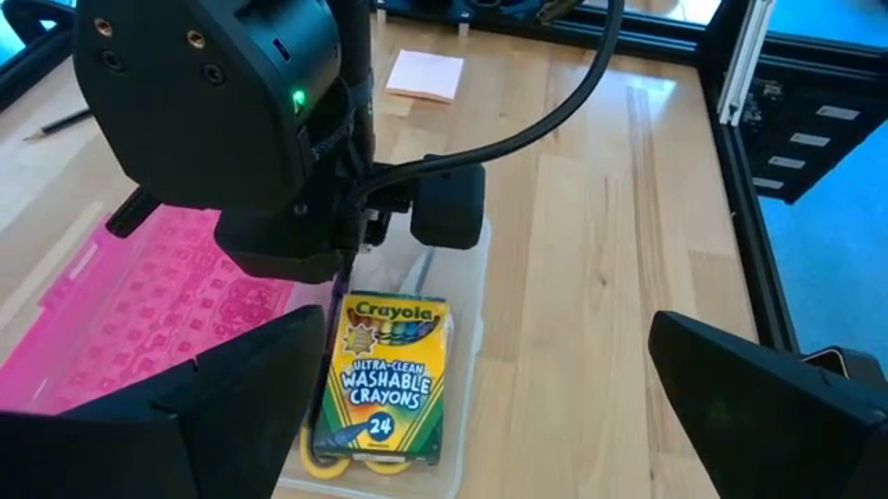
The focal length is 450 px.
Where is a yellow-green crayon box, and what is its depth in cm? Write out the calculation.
Pixel: (380, 417)
Edges: (376, 459), (387, 294)
Span in the image = √((387 - 376)² + (459 - 294)²) = 165 px
True span ≈ 10.3 cm
Distance from the camera = focal length · true span / span in the image = 450 · 10.3 / 165 = 28.1 cm
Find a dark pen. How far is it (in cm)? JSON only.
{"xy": [45, 130], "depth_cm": 42.6}
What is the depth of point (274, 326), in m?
0.09
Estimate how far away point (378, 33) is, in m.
0.56
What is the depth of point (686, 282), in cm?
38.0
